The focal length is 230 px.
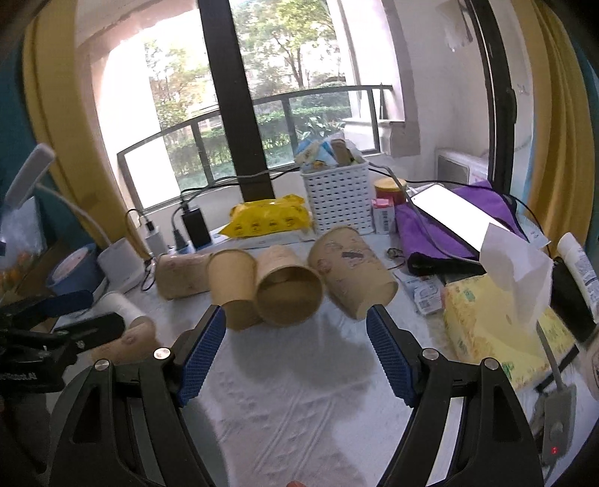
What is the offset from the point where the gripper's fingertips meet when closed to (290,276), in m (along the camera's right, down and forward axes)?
(-0.007, -0.002, 0.123)

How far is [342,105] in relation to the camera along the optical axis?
5.788ft

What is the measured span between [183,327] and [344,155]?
0.332 metres

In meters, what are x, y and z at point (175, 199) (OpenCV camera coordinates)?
(-1.062, -0.411, 1.821)

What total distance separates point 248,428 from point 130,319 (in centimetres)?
18.7

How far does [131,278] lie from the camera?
14.71 inches

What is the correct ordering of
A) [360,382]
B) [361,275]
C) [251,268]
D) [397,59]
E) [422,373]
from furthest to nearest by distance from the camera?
1. [397,59]
2. [251,268]
3. [361,275]
4. [360,382]
5. [422,373]

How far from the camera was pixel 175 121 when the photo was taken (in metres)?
1.540

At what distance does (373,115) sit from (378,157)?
39.2 cm

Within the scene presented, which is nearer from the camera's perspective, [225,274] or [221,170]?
[225,274]

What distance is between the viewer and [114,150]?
4.739 ft

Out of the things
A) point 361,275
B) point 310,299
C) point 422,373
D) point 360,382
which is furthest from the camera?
point 310,299

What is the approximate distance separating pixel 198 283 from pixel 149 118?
202.3 centimetres

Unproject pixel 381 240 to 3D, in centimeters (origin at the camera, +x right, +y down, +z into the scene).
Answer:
(12.9, -0.8, 33.3)

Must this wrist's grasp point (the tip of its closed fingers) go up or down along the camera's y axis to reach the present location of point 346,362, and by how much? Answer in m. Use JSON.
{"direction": "down", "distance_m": 0.070}

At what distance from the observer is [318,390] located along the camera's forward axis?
0.171 m

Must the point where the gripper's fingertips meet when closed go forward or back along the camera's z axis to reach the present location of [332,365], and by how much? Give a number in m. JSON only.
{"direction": "forward", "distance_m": 0.060}

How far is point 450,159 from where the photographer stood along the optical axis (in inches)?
62.19

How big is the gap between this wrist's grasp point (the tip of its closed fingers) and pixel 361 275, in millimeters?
95

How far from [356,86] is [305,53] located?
546 millimetres

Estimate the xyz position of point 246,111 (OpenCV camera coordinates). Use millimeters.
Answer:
(-97, -262, 392)

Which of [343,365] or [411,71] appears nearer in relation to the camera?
[343,365]

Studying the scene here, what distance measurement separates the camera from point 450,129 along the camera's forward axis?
5.309ft

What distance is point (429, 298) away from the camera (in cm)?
21.5

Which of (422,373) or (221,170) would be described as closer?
(422,373)

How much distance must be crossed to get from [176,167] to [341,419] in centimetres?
204.1

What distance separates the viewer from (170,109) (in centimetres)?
147.8
